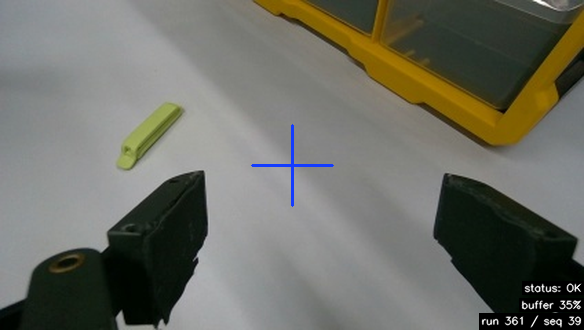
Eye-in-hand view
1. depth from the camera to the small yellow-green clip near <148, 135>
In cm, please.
22.3 centimetres
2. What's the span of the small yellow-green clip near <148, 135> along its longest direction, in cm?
6.3 centimetres
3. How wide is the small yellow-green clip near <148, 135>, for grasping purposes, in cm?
1.6 centimetres
